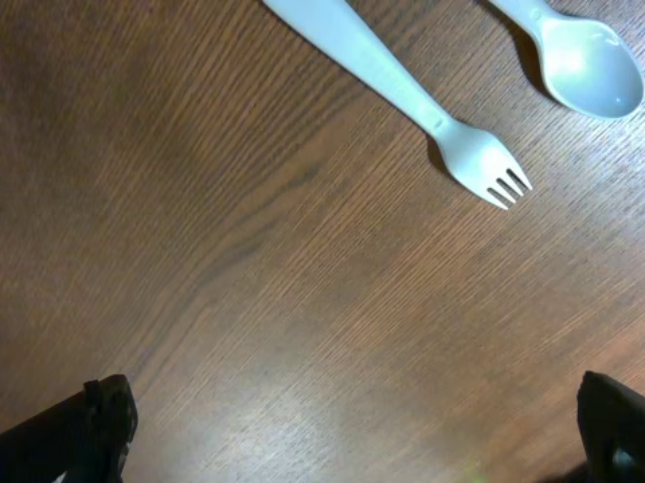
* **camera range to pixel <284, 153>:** 0.208 m
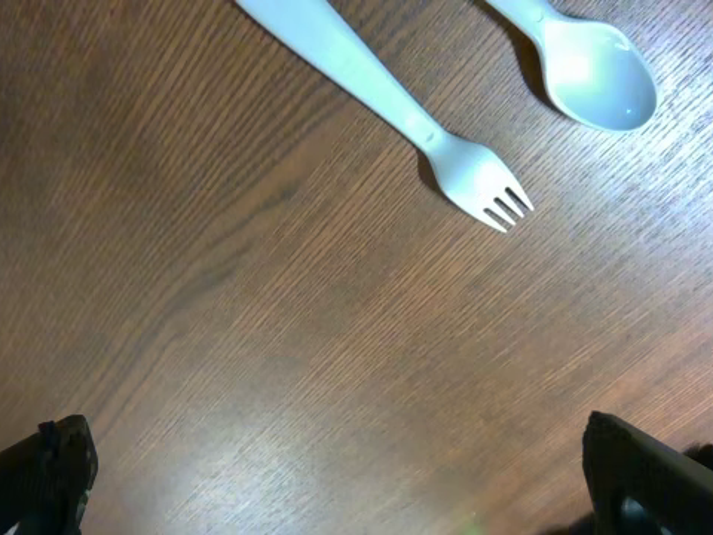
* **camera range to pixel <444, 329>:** 0.257 m
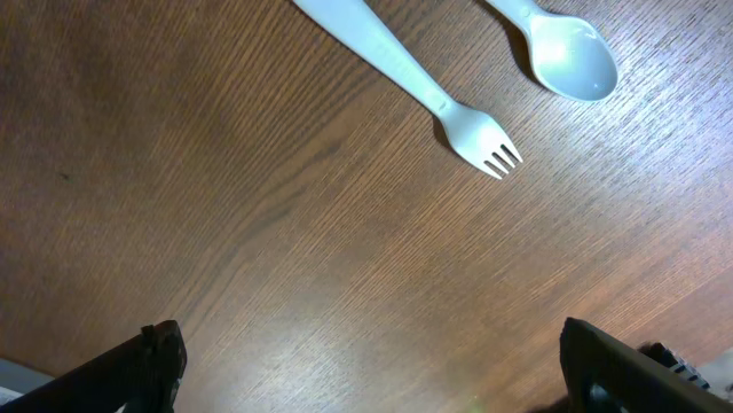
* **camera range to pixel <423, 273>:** 0.261 m
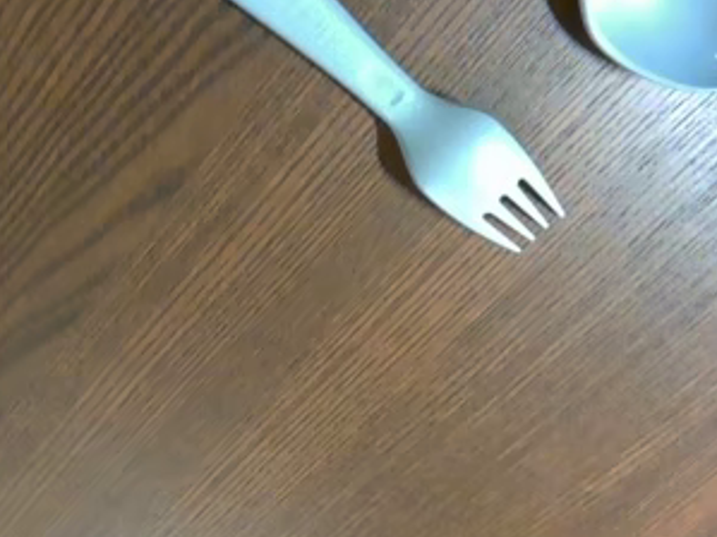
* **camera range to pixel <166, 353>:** 0.231 m
